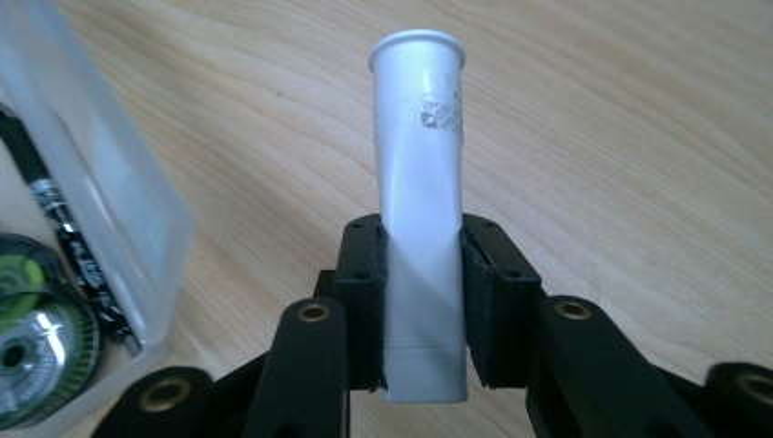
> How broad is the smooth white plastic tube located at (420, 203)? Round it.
~2 cm.
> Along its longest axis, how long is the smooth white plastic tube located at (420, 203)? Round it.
~9 cm.
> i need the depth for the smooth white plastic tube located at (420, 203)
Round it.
~9 cm.
